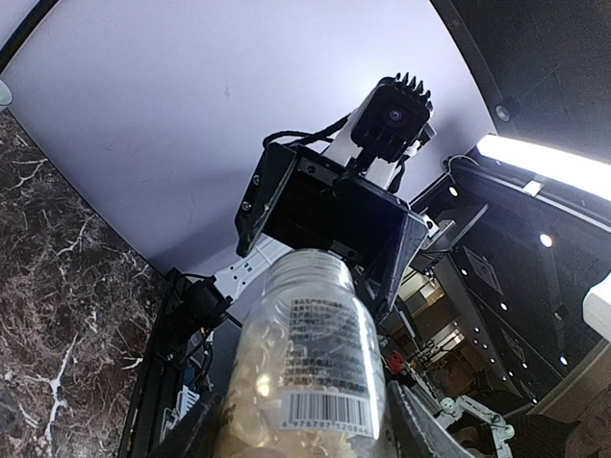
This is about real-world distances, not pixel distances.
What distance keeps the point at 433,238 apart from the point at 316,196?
2.180ft

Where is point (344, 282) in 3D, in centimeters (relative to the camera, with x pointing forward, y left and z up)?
(12.5, -1.5, -2.0)

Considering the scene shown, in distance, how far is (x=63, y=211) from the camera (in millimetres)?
528

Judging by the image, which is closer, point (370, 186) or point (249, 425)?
point (249, 425)

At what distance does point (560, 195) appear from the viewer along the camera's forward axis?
472 millimetres

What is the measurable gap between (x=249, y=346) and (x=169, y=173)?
27.39 inches

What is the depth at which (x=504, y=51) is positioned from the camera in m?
2.145

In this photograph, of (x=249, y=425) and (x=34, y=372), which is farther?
(x=34, y=372)

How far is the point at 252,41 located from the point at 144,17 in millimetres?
259

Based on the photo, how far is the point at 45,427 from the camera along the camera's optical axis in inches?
9.61

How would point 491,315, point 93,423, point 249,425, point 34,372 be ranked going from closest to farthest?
1. point 249,425
2. point 34,372
3. point 93,423
4. point 491,315

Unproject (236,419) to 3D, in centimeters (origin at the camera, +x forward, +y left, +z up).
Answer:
(7.2, 1.7, -4.8)

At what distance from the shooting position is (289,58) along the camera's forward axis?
0.666m

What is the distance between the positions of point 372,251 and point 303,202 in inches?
2.53

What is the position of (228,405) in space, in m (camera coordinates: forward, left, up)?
(0.080, 0.021, -0.049)

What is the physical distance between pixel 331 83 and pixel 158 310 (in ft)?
2.036

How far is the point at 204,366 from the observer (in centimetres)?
59.8

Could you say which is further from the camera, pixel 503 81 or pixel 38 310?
pixel 503 81

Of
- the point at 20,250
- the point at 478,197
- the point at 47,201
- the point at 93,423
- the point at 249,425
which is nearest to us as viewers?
the point at 249,425

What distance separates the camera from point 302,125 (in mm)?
728

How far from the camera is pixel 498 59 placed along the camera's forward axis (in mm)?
2168

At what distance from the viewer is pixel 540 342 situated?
4.082m

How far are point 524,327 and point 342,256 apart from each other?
223.41 inches
